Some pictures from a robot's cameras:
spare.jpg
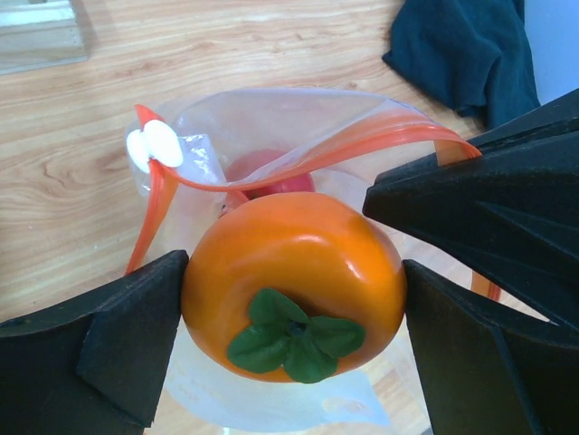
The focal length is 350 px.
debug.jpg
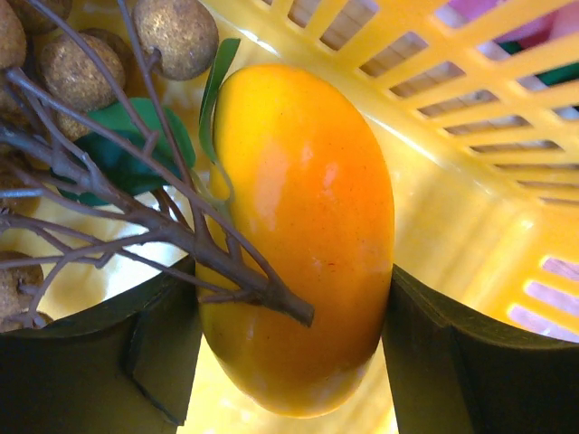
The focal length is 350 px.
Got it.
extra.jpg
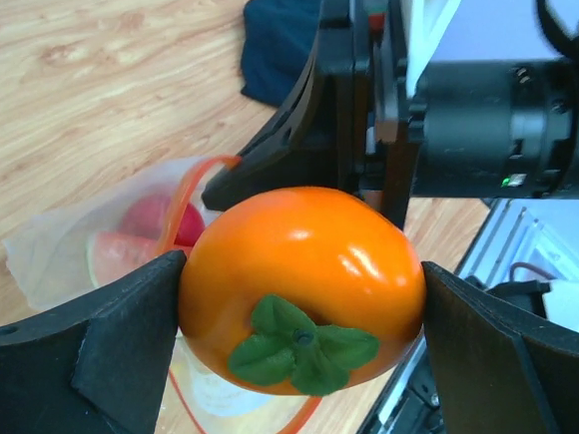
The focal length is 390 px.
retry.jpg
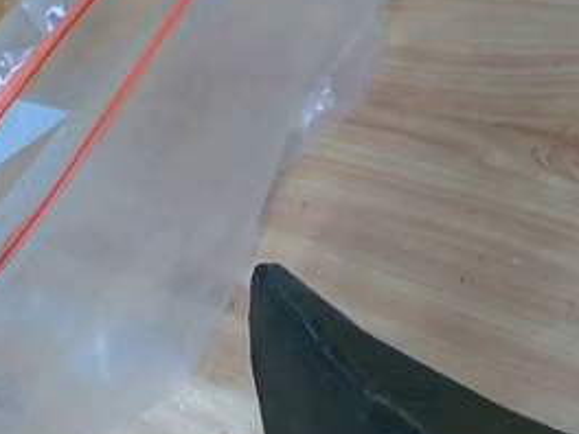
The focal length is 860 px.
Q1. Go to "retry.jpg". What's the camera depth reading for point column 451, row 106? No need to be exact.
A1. 36 centimeters

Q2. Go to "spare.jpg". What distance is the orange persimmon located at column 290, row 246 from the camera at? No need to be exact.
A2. 11 centimeters

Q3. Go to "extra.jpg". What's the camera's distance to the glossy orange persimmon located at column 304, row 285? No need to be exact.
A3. 11 centimeters

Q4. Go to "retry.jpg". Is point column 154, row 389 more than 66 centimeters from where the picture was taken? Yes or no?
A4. No

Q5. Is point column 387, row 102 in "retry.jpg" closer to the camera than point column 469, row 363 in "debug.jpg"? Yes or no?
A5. No

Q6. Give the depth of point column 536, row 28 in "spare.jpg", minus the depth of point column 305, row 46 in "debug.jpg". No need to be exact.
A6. 38 centimeters

